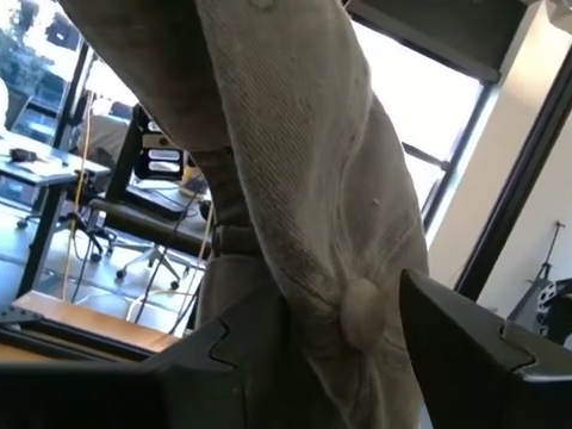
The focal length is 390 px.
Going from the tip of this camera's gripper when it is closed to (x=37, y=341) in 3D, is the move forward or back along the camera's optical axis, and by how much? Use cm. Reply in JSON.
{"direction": "forward", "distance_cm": 55.5}

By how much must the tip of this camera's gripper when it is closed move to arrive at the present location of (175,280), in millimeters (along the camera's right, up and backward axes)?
(-940, -538, -3168)

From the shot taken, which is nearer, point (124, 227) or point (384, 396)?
point (384, 396)

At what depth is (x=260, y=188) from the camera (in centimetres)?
8.4

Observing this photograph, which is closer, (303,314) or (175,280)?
(303,314)

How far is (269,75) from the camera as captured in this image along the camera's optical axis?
3.28 inches

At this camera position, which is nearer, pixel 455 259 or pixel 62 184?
pixel 62 184

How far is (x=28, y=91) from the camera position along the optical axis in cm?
322.1

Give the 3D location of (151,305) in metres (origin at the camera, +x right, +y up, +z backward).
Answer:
(-0.963, -0.657, -2.800)

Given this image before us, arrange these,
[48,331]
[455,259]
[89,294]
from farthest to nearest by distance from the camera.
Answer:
[455,259] → [89,294] → [48,331]

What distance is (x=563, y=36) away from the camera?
3179 mm

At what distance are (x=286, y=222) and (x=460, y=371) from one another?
45mm

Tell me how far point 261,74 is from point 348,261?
0.049 m

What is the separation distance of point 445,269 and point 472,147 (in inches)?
45.42

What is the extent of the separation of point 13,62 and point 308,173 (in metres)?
3.974

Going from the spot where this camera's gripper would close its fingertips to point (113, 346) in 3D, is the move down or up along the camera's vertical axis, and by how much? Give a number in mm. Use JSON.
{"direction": "down", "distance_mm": 226}

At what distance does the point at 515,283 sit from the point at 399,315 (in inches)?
142.29

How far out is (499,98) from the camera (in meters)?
3.301

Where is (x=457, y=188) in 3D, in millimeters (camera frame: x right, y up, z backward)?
(1555, 233, -3439)

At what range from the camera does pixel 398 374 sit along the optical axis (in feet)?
0.332

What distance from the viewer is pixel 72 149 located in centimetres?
324.6

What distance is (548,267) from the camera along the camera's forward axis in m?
3.053

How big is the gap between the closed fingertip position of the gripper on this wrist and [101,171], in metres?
2.537

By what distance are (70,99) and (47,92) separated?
20.0 centimetres

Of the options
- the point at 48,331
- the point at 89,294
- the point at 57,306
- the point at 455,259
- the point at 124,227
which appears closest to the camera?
the point at 48,331

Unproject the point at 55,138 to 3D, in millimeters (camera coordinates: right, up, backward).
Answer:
(-1941, 638, -3302)

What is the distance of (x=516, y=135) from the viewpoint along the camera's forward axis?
10.898ft
